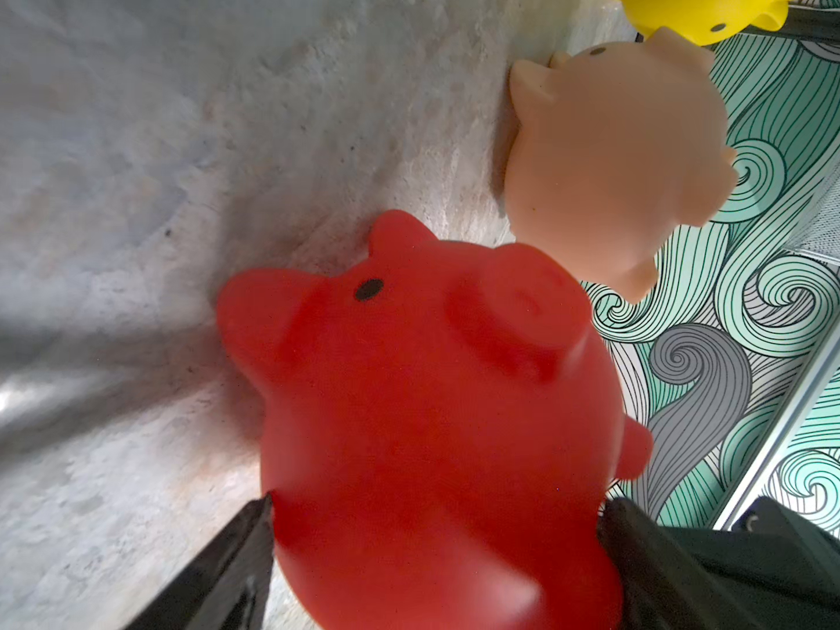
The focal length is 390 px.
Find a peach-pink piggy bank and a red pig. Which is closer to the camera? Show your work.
Peach-pink piggy bank: at (620, 160), depth: about 17.8 cm
Red pig: at (450, 436), depth: about 8.0 cm
Comparison: 8.0 < 17.8
Answer: red pig
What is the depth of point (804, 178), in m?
0.647
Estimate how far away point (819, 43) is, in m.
0.621
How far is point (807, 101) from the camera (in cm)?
63.4
